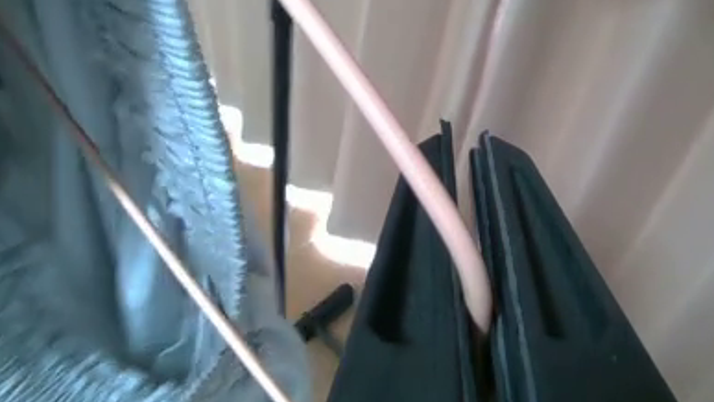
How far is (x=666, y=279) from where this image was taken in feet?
2.269

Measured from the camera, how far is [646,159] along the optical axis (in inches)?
24.07

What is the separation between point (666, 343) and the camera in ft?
2.481

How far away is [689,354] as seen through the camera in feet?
2.418

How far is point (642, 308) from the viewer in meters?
0.746

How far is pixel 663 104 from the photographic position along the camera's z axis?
0.564 metres

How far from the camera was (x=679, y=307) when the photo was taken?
705mm

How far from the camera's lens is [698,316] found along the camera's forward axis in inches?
27.29

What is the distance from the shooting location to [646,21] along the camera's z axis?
0.524 m
